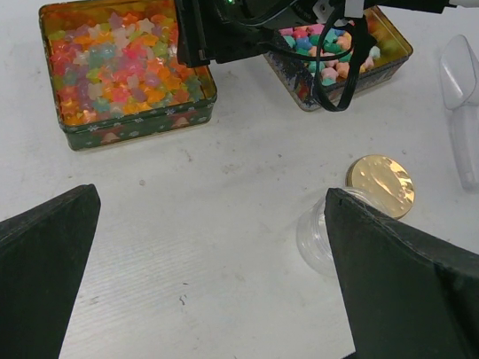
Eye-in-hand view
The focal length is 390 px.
[request] Along whichever side is longest, how long is the gold lid?
[reply] 8.2 cm
[request] What's the camera's distance to the scoop?
[reply] 56.3 cm
[request] Of the square green-walled tin at pixel 94,128 and the gold lid, which lies nearer to the camera?
[reply] the square green-walled tin
